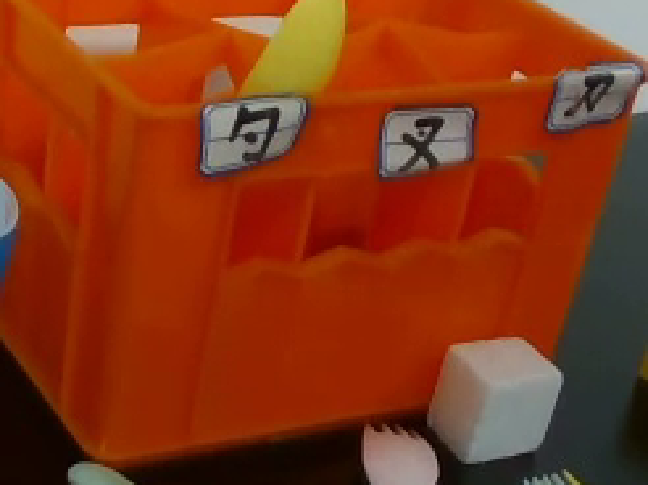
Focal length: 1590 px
Please work out how wide the white cube at [496, 396] is. A rough figure will do.
Answer: 4cm
depth from camera for the white cube at [496, 396]
A rough figure will do.
Answer: 55cm
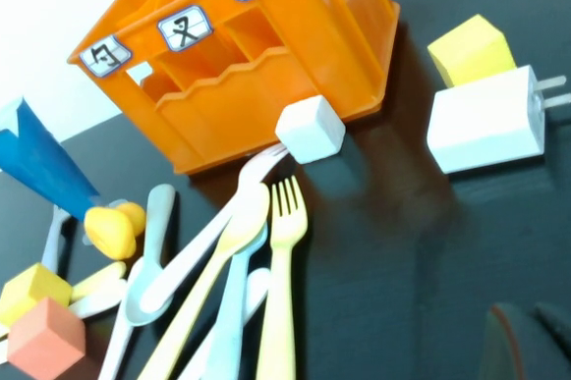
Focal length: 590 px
depth from camera for the cutlery holder at [249, 27]
A rough figure will do.
Answer: 40cm
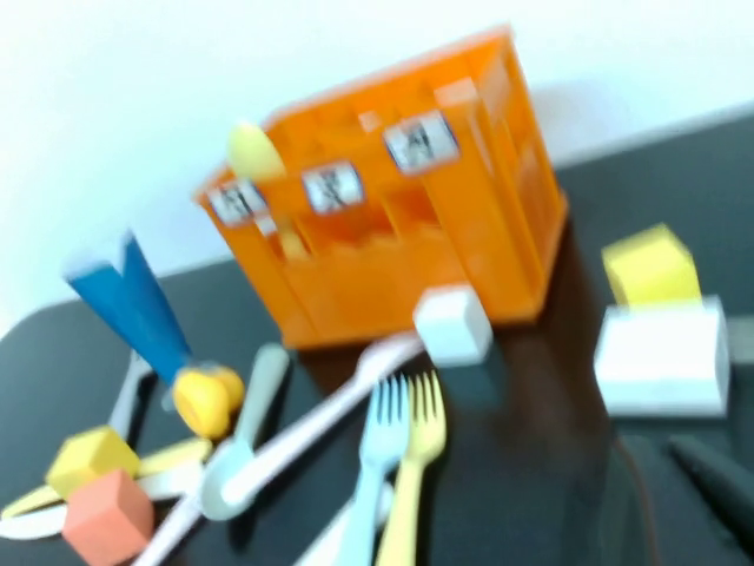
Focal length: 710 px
depth from camera for the fork at [396, 543]
A rough figure will do.
Answer: 33cm
